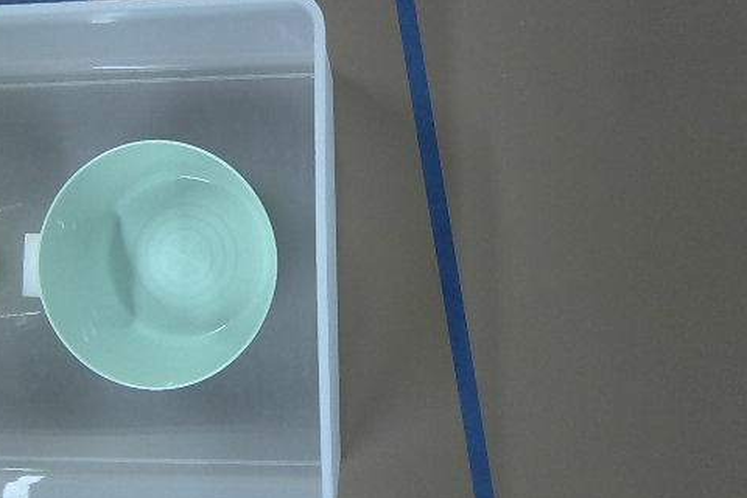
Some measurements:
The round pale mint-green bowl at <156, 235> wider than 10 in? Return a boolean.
false
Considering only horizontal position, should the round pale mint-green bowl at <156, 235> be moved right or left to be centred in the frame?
right
